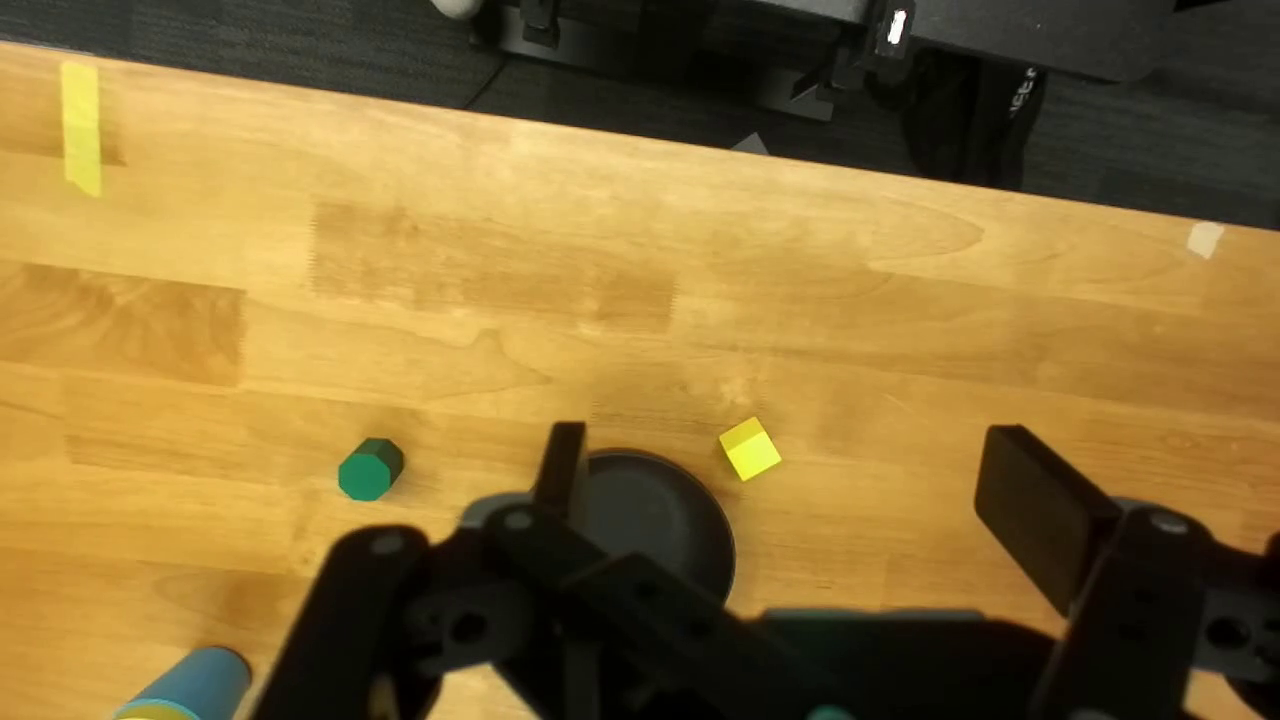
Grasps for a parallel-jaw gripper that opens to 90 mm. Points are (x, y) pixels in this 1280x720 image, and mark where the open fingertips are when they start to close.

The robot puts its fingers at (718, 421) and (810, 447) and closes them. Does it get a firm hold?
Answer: No

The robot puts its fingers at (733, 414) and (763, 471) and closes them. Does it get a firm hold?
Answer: Yes

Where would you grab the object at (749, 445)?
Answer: [[723, 404], [765, 485]]

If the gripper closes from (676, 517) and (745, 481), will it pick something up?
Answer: Yes

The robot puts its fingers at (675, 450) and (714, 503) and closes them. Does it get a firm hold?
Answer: No

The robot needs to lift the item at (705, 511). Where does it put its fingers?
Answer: [[673, 515], [754, 502]]

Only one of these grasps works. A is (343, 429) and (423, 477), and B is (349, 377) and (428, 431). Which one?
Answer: A

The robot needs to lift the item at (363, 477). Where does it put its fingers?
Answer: [[346, 439], [406, 488]]

